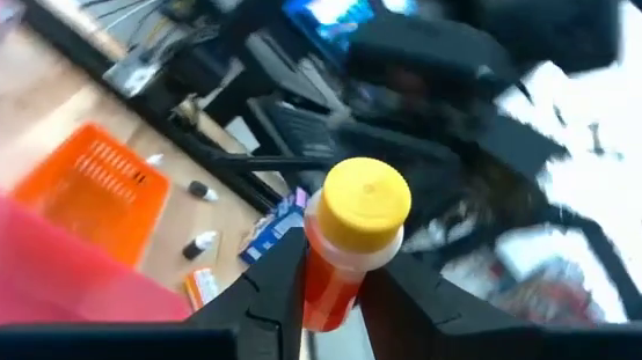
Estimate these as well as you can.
[INFO] foreground pick, the small bottle located at (358, 206) vs the orange tray located at (96, 191): The small bottle.
[INFO] grip width for the small bottle located at (358, 206): 0.018m.
[INFO] the orange tray located at (96, 191) ↔ the small bottle located at (358, 206) distance: 0.430m.
